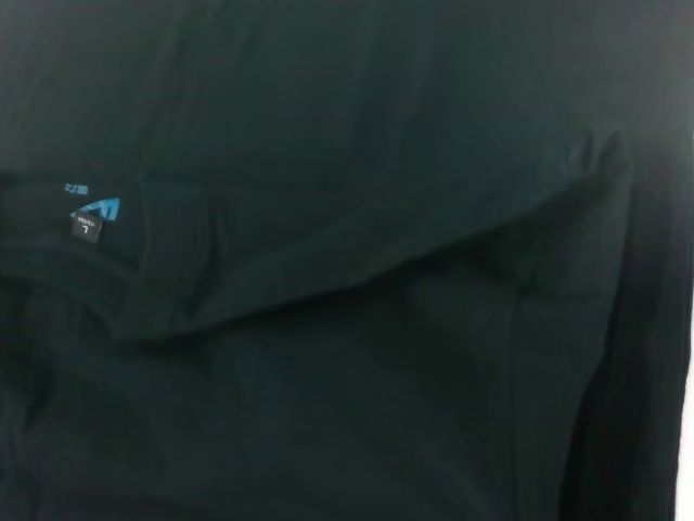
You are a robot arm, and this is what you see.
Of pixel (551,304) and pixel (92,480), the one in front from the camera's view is pixel (551,304).
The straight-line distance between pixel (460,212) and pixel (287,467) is 121 mm.
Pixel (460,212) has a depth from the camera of 268 mm.
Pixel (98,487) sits 277 mm from the camera.
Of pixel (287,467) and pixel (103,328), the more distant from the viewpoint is pixel (103,328).
